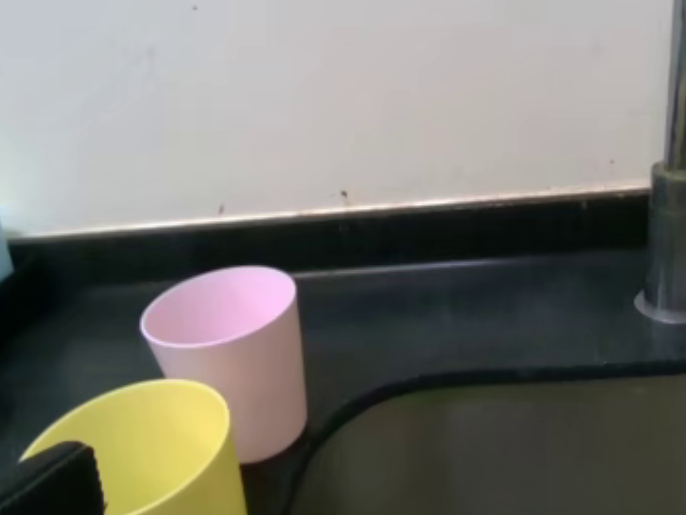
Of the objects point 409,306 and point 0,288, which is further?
point 0,288

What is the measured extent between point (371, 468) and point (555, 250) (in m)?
0.227

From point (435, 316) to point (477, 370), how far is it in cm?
6.9

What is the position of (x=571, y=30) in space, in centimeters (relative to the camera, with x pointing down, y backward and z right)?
(-16.1, -44.9, 16.2)

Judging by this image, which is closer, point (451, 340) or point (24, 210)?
point (451, 340)

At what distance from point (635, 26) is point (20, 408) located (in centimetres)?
47.6

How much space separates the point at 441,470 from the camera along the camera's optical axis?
0.383 meters

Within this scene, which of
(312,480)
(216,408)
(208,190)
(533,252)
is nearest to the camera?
(216,408)

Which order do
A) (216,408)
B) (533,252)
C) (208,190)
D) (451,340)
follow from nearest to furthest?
(216,408), (451,340), (533,252), (208,190)

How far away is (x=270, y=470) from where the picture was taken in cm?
33.0

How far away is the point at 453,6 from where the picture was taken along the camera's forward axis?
17.90 inches

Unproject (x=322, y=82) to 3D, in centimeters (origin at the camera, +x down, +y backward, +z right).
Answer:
(-12.9, -48.9, -1.4)

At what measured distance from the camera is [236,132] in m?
0.513

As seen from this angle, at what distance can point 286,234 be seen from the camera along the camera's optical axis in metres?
0.522

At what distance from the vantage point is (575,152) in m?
0.482

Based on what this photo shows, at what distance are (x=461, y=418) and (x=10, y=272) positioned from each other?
1.200 feet

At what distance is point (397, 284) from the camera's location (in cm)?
48.5

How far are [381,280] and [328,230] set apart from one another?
0.060 meters

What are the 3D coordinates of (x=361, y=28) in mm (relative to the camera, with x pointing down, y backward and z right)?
(-163, -469, 15)

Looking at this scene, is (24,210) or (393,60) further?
(24,210)

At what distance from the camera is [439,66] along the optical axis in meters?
0.472

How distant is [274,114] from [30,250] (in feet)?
0.749

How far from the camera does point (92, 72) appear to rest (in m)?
0.509
